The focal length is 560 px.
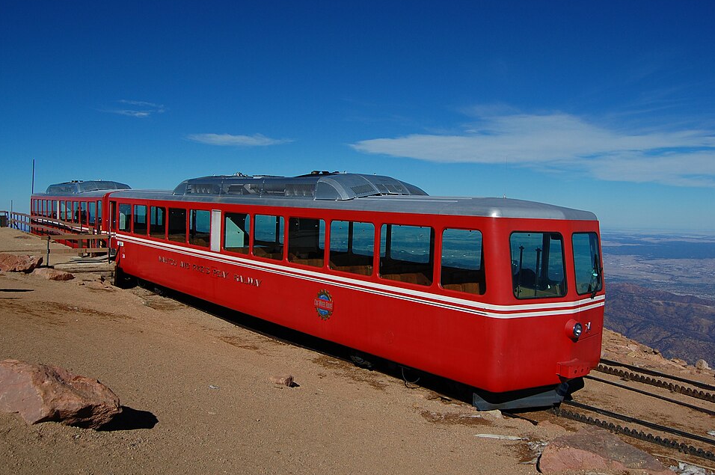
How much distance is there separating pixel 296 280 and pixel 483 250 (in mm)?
4032

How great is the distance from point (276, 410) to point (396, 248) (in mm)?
3097

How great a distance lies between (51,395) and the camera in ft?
15.8

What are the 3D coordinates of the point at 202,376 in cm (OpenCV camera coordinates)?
(-213, 191, 779)

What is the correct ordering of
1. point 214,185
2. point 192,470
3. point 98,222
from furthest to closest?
point 98,222
point 214,185
point 192,470

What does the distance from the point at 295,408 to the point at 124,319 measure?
5845 mm

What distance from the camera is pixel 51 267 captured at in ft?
58.1

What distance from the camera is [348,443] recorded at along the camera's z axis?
601 cm

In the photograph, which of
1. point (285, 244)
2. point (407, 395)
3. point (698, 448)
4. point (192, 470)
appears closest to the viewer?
point (192, 470)

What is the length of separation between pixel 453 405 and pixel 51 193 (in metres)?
28.7

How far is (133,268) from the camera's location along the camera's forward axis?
52.5ft

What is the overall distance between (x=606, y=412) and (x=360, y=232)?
4347 mm

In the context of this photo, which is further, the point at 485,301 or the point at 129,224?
the point at 129,224

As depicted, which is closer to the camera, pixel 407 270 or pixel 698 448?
pixel 698 448

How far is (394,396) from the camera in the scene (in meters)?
8.10

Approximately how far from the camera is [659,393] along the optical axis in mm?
9262

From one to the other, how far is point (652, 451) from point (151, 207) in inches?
503

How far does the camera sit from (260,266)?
1087 centimetres

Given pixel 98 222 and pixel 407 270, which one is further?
pixel 98 222

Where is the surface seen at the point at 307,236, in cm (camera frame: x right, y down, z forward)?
(-90, -3, 1001)

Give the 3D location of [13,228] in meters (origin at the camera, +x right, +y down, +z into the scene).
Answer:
(-23.01, -0.60, 37.91)

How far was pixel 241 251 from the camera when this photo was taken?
11.7 metres

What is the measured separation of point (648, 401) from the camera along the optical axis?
8.73 meters
